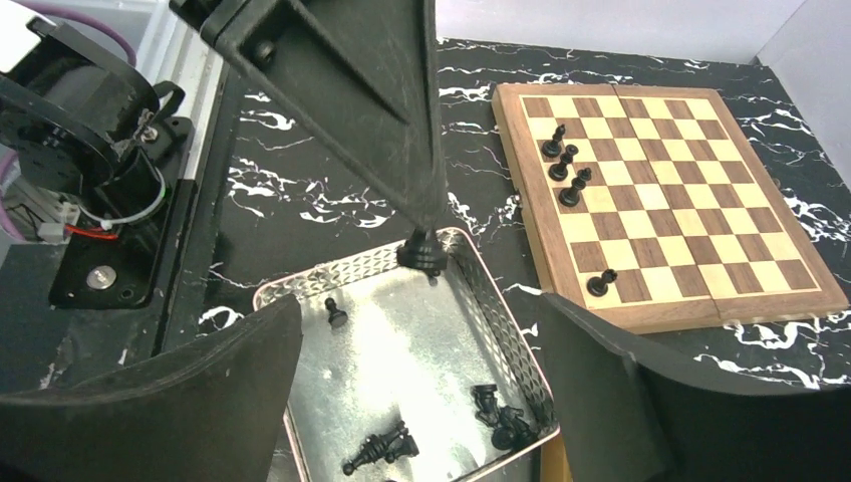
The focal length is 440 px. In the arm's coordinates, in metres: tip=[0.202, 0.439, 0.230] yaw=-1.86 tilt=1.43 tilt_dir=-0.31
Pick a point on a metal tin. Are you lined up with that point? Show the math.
Metal tin: at (472, 272)
Spot straight below the gripper: (380, 414)
Error right in the picture: about 0.071 m
Error up in the picture: about 0.110 m
Picture right, in the arm's axes = (cos(yaw), sin(yaw)) = (cos(-1.86), sin(-1.86)) = (-0.285, -0.958)
Picture up, in the arm's axes = (-sin(yaw), cos(yaw)) = (0.958, -0.285)
Move = error right * picture right + error up * picture up = 0.071 * (-0.285, -0.958) + 0.110 * (0.958, -0.285) = (0.085, -0.099) m
Target = tip + move = (0.202, 0.439) + (0.085, -0.099) = (0.287, 0.340) m
Length of the move = sqrt(0.085^2 + (-0.099)^2) = 0.130 m
Lined up (within 0.02 m)? 0.130 >= 0.02, so no
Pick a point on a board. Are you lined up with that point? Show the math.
Board: at (653, 192)
Spot straight below the gripper: (380, 414)
Error right in the picture: about 0.263 m
Error up in the picture: about 0.208 m
Picture right, in the arm's axes = (cos(yaw), sin(yaw)) = (cos(-1.86), sin(-1.86)) = (-0.285, -0.958)
Picture up, in the arm's axes = (-sin(yaw), cos(yaw)) = (0.958, -0.285)
Move = error right * picture right + error up * picture up = 0.263 * (-0.285, -0.958) + 0.208 * (0.958, -0.285) = (0.124, -0.311) m
Target = tip + move = (0.202, 0.439) + (0.124, -0.311) = (0.326, 0.128) m
Length of the move = sqrt(0.124^2 + (-0.311)^2) = 0.335 m
Lined up (within 0.02 m)? 0.335 >= 0.02, so no
